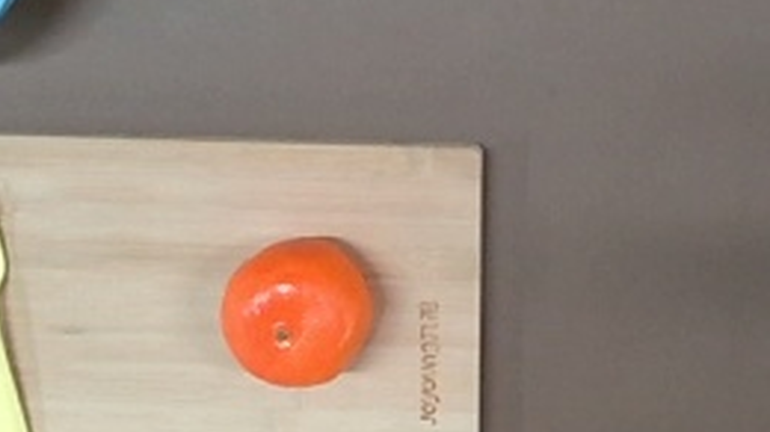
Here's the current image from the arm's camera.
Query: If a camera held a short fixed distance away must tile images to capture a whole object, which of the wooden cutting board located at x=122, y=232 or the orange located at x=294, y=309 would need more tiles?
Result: the wooden cutting board
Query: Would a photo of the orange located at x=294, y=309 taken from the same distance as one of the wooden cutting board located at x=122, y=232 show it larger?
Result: no
